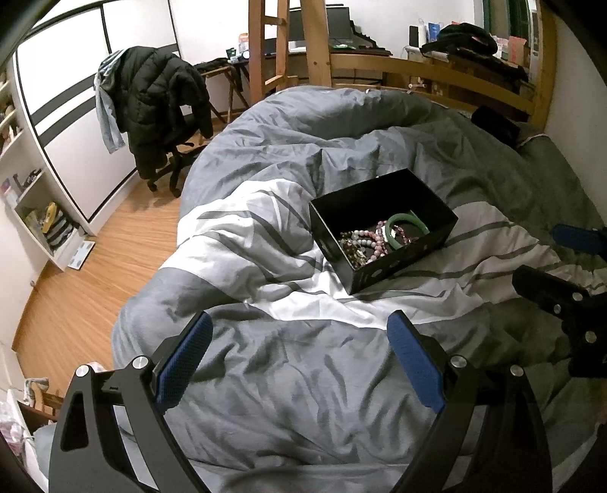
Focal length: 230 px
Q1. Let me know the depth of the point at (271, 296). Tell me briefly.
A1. 25.2 centimeters or so.

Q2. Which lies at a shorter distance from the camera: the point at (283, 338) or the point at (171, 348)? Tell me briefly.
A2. The point at (171, 348), I think.

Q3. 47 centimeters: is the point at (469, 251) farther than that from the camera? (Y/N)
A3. N

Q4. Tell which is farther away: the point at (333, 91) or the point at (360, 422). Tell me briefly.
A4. the point at (333, 91)

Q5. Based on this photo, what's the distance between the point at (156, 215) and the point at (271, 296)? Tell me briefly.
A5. Around 144.3 centimeters, point to point.

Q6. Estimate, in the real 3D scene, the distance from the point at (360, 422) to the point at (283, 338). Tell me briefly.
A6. My estimate is 10.5 centimeters.

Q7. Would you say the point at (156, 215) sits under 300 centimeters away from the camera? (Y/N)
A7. Y

